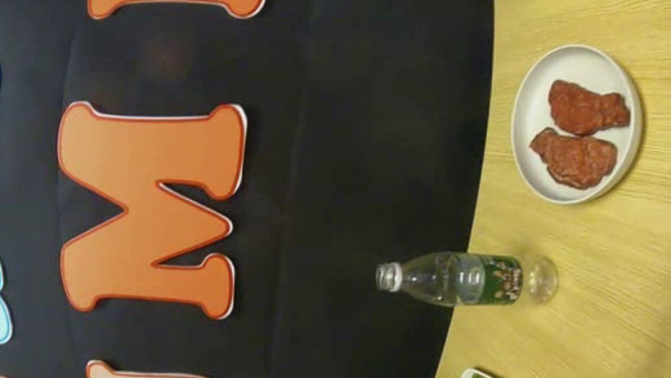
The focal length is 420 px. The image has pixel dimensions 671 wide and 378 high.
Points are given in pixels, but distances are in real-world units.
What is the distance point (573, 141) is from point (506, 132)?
0.168 metres

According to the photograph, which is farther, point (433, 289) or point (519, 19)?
point (519, 19)

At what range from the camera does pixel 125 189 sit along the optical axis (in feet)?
1.858

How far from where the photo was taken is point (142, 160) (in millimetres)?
566

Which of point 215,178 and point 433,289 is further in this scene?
point 215,178

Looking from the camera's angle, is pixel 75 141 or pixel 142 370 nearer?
pixel 75 141

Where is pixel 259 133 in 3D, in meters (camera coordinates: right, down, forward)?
(-0.110, -0.095, 0.595)

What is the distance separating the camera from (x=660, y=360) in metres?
0.255

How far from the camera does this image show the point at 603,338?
0.338 meters

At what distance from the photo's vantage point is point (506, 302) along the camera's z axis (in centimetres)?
41.9

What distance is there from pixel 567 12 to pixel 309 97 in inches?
15.26

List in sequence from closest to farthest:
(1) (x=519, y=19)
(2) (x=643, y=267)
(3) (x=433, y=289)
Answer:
(2) (x=643, y=267)
(3) (x=433, y=289)
(1) (x=519, y=19)

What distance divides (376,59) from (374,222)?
0.291 metres

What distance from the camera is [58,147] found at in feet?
1.755

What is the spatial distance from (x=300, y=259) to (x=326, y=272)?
50mm

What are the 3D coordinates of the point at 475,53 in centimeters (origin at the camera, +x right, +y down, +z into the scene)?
(23.1, -26.5, 63.0)

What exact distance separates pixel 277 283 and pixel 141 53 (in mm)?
466

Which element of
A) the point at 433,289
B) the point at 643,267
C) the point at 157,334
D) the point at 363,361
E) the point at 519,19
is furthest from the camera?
the point at 363,361

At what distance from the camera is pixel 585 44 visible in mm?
386

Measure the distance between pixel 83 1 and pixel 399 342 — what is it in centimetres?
87.8

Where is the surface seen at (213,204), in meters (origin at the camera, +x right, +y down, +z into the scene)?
(-0.183, 0.023, 0.600)

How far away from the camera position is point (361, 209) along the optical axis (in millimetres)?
645

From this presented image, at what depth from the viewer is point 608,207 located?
0.365 m
